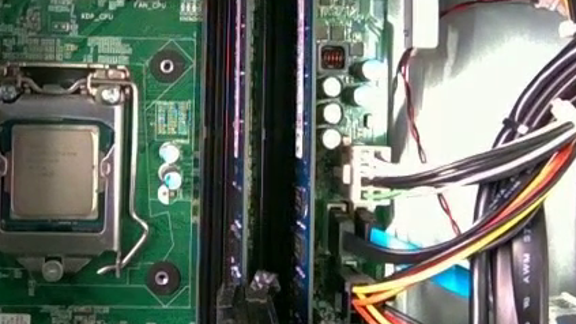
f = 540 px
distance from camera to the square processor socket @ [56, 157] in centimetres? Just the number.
18.5
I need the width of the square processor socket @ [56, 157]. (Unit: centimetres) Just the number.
2.9
